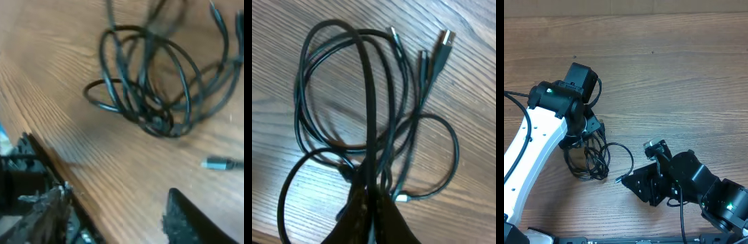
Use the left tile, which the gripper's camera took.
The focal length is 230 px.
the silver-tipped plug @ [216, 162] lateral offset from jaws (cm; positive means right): 9.6
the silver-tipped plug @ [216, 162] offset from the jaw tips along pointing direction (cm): 12.2
